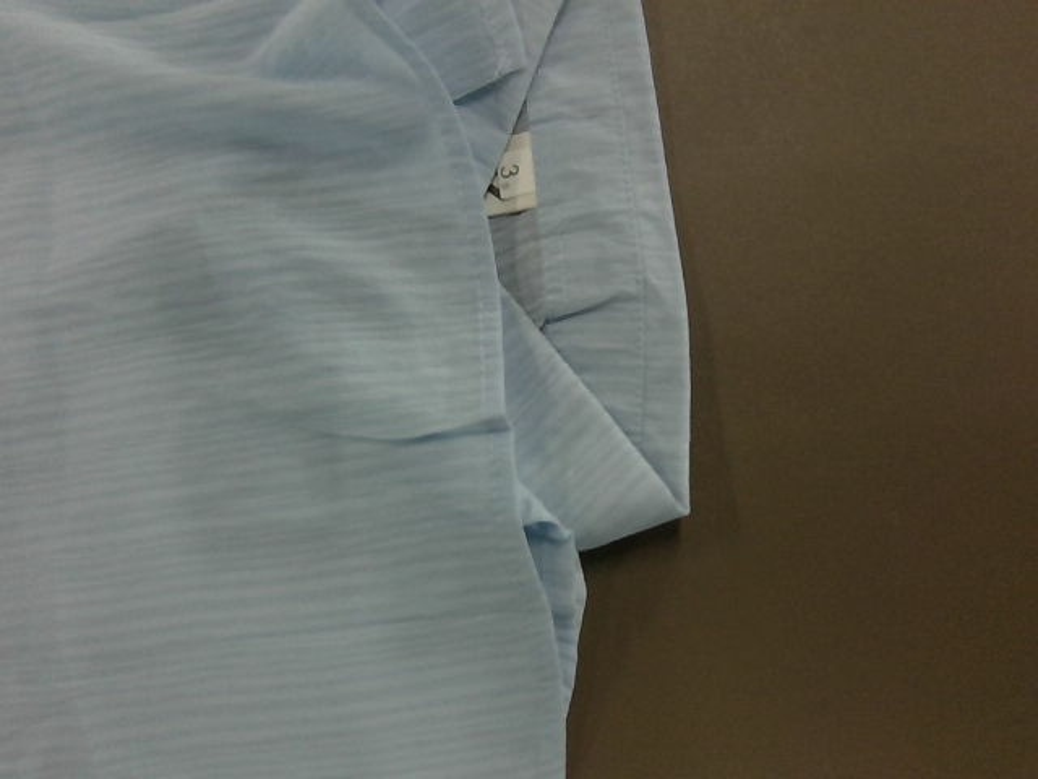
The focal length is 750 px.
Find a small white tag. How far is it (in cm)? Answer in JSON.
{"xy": [513, 187], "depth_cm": 23.7}
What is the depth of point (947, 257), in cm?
22.0
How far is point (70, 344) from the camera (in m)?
0.249
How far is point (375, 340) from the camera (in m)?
0.239
